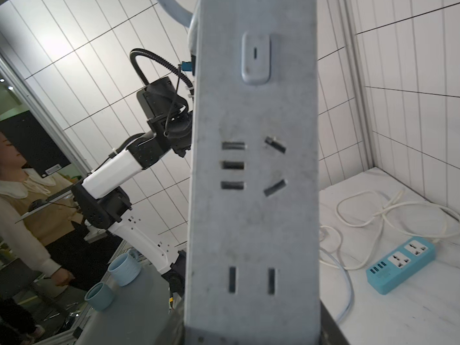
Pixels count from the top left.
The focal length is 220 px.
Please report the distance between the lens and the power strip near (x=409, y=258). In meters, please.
roughly 0.503 meters
